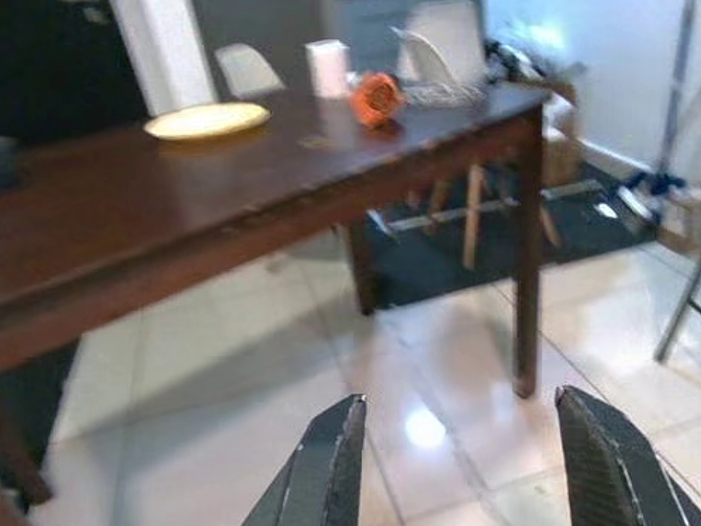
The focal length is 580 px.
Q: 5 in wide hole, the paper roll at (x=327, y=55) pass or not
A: Yes
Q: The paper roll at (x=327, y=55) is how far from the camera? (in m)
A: I'd say 1.087 m.
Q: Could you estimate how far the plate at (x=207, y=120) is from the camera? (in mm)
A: That's 1033 mm.
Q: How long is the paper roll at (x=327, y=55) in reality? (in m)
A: That's around 0.104 m.
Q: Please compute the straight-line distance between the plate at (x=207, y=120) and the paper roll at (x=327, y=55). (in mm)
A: I get 259 mm.
